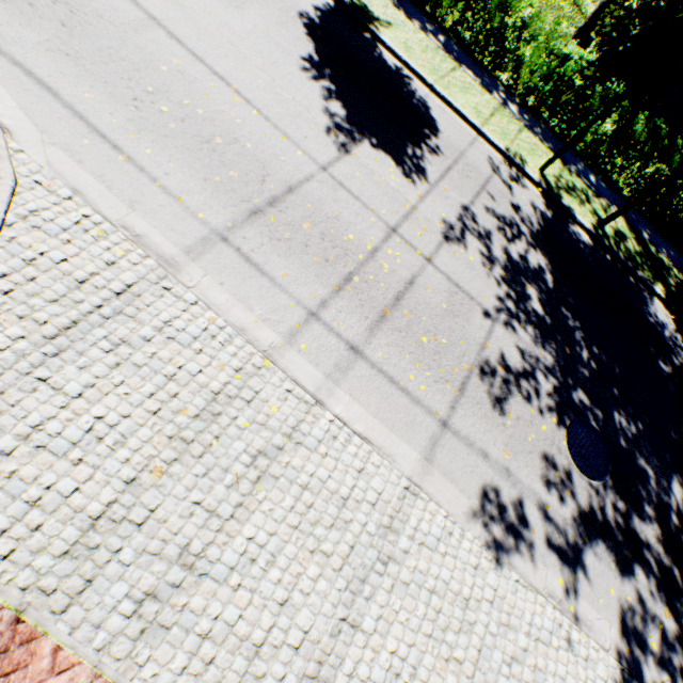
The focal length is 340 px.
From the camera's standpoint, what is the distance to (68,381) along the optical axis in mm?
3742

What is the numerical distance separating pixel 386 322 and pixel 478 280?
8.79 ft

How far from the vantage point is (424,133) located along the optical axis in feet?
27.8

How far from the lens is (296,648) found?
364cm

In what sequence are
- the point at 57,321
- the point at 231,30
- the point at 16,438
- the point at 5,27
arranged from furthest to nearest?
the point at 231,30
the point at 5,27
the point at 57,321
the point at 16,438

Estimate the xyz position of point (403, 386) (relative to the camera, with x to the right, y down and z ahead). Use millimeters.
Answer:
(991, 720, 5422)

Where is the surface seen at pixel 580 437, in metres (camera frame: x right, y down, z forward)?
(4.54, 1.82, 6.50)

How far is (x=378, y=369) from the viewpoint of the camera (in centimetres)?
536

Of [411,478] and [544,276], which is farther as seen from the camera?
[544,276]

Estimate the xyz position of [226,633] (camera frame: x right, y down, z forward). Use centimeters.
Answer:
(-117, 297, 348)

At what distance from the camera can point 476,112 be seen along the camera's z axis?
9.72m

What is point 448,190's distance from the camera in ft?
26.0

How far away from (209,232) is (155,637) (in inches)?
191

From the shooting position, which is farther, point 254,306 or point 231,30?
point 231,30

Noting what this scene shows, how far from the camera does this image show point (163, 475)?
12.3ft

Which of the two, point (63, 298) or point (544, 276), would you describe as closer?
point (63, 298)

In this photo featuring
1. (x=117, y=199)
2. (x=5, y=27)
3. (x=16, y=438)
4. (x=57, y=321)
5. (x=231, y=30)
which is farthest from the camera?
(x=231, y=30)

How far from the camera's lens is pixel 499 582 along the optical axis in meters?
4.79

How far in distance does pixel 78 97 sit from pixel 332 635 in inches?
318

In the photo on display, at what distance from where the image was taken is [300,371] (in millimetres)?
4844

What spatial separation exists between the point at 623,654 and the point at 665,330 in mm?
8049

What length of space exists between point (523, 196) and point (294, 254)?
714cm

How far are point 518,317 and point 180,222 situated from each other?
6.54 metres
